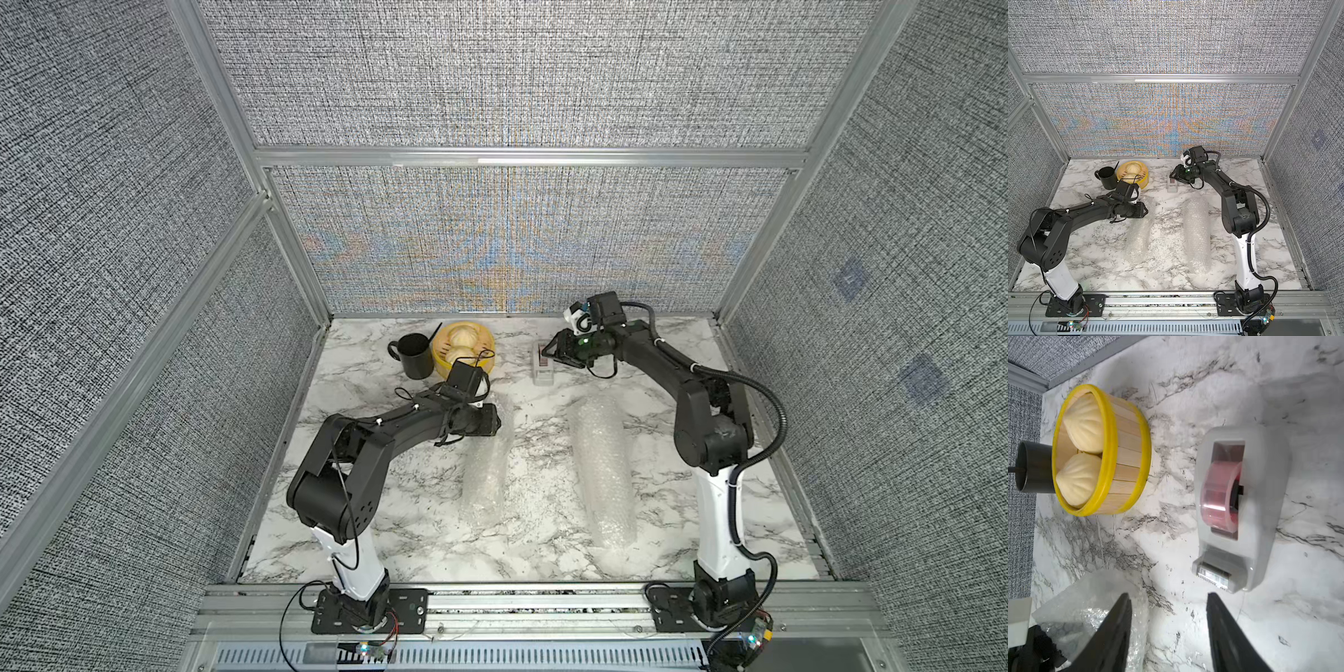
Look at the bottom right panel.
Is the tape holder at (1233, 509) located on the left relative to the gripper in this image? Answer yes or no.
No.
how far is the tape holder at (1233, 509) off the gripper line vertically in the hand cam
Up: 2.5 cm.
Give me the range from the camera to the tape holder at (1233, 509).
12.9 cm.
